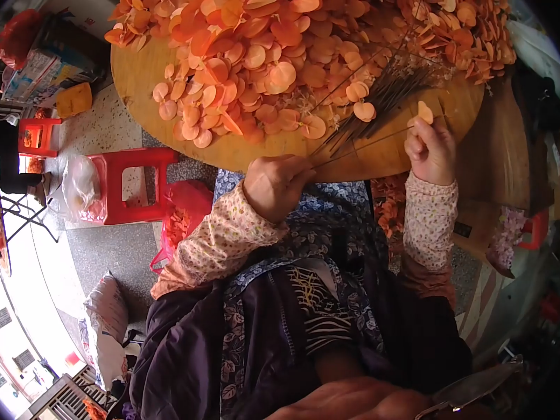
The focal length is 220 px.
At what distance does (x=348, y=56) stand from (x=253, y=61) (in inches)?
5.63

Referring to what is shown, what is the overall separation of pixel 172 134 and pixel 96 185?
0.554 m

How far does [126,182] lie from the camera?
1071mm

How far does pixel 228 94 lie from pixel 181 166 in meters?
0.916

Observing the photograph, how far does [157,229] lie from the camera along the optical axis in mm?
1109

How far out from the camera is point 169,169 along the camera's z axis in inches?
41.69

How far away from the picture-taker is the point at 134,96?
29.8cm

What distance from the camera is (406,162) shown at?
0.293m

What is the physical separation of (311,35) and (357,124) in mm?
155

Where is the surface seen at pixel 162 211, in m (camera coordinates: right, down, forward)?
(-0.564, 0.007, 0.925)

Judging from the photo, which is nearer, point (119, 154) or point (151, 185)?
point (119, 154)

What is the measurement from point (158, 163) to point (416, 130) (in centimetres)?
96.7

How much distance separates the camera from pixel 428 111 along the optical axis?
0.184 metres

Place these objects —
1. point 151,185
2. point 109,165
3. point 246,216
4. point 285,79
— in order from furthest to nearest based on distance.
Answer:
point 151,185 > point 109,165 > point 285,79 > point 246,216

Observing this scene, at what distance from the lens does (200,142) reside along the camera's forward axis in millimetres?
302

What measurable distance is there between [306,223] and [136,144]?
118.5 cm

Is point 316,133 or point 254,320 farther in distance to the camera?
point 316,133

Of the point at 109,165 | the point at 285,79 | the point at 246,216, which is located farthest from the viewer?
the point at 109,165

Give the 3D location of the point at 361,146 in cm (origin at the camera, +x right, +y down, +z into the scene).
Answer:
(12.2, -9.2, 29.3)

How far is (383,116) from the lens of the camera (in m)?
0.278

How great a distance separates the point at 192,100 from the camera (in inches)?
11.17

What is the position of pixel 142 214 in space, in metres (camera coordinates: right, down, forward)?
(-0.615, 0.023, 0.824)

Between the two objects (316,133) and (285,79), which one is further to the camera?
(316,133)
